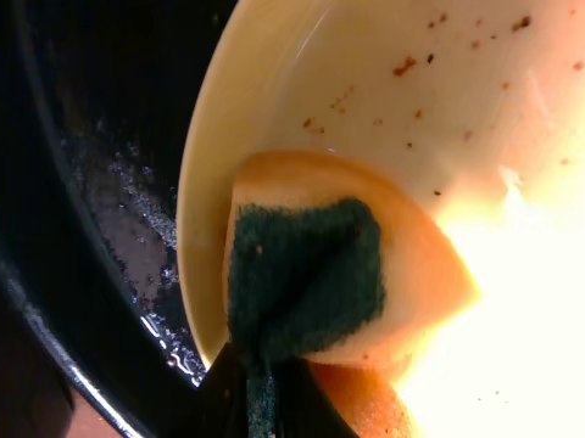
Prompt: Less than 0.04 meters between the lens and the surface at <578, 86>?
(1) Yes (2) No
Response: (2)

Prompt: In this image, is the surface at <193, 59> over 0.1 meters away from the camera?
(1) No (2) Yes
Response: (1)

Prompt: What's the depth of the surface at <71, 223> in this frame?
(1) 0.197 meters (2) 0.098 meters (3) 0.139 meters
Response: (2)

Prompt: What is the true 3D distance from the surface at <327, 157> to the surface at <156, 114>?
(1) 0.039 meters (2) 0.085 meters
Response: (1)

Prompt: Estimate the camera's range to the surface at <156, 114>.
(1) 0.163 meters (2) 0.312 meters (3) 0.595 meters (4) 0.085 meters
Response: (4)

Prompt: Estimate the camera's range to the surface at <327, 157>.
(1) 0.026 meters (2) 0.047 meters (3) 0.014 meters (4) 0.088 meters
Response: (4)

